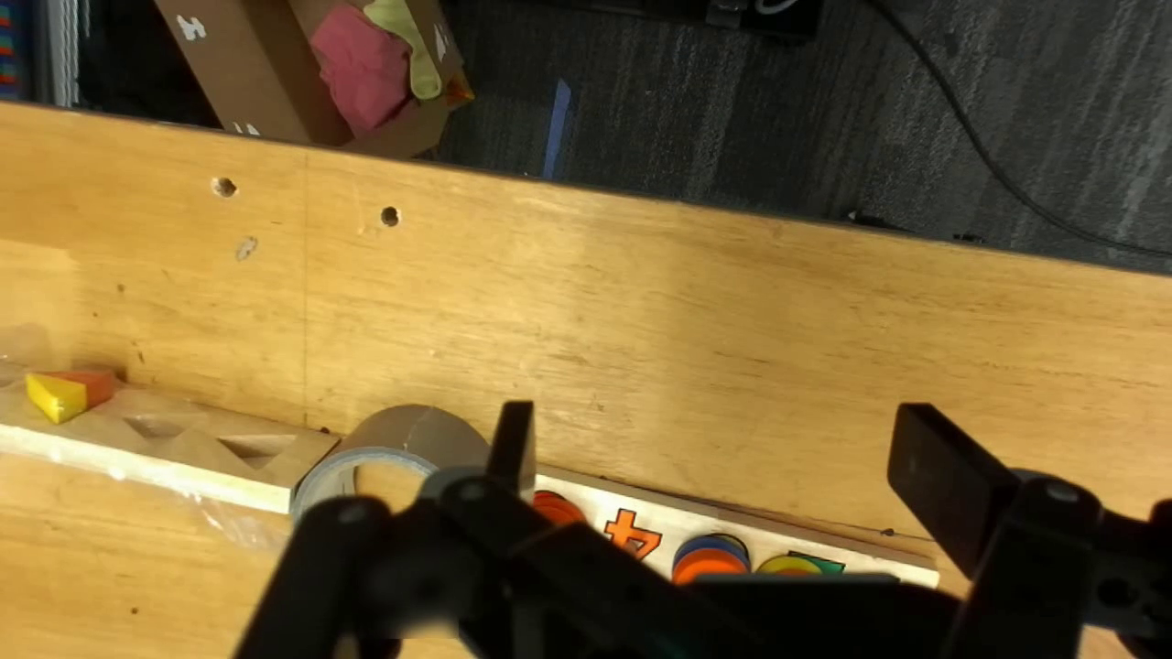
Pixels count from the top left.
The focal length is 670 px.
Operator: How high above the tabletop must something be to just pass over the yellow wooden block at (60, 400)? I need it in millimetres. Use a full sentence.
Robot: The top of the yellow wooden block at (60, 400) is 46 millimeters above the tabletop.
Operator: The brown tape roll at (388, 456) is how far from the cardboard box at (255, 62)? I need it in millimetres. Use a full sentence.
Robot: The brown tape roll at (388, 456) lies at a distance from the cardboard box at (255, 62) of about 918 millimeters.
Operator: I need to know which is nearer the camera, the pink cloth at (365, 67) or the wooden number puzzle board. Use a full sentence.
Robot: For the pink cloth at (365, 67) versus the wooden number puzzle board, closer to the camera is the wooden number puzzle board.
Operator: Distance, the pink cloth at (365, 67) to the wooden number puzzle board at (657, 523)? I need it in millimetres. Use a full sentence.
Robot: As the crow flies, the pink cloth at (365, 67) to the wooden number puzzle board at (657, 523) is 1033 millimeters.
